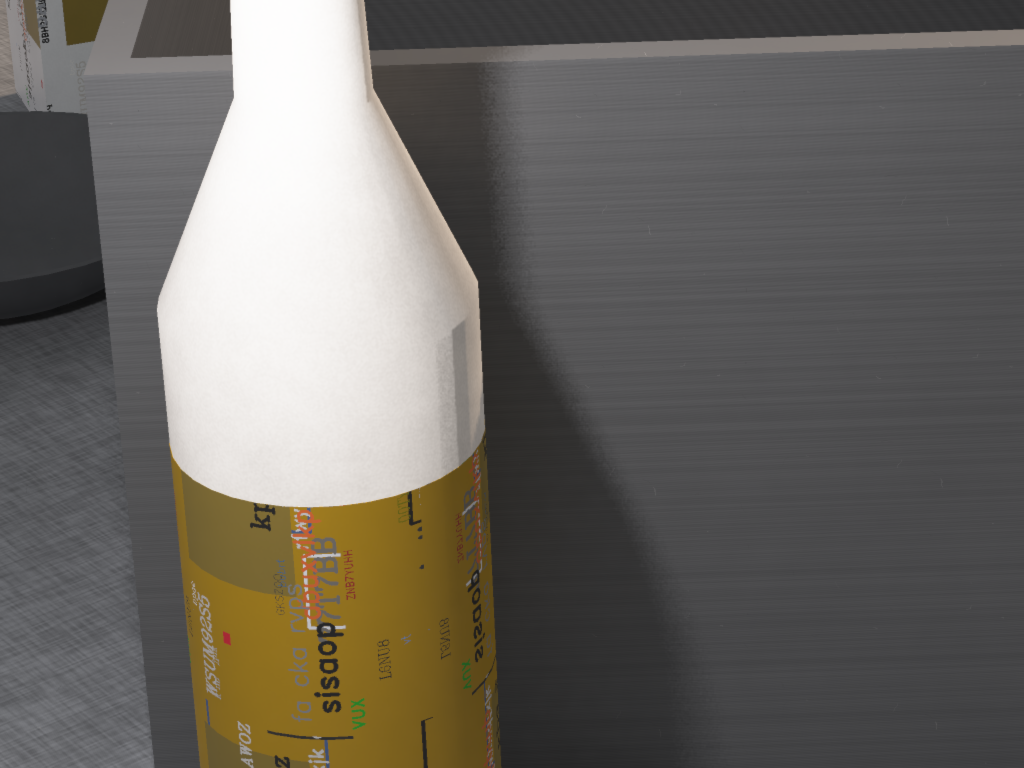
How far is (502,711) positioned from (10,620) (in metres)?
0.19

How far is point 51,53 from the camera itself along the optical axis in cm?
134.9

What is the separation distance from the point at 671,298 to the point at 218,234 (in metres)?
0.14

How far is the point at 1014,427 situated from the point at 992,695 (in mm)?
82

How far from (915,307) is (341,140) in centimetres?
17.8

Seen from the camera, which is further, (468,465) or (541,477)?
(541,477)

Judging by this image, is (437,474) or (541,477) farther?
(541,477)

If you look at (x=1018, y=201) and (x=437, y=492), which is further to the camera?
(x=1018, y=201)

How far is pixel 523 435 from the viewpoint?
0.88 metres

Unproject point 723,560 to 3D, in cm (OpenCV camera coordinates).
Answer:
(5.6, 4.7, 89.2)

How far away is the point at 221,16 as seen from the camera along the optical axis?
3.453 ft

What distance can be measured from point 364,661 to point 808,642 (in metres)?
0.16

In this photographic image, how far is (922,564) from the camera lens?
89.2 cm

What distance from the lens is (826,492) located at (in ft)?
2.90

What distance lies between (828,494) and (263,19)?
0.22 m

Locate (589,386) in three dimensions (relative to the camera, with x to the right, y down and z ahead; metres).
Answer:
(0.020, 0.001, 0.869)

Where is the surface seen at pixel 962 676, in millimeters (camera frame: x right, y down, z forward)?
(122, 79, 908)

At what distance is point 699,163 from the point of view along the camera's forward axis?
840mm

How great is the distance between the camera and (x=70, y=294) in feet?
3.92

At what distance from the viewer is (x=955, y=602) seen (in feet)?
2.94

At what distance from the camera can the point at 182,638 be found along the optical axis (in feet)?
2.97
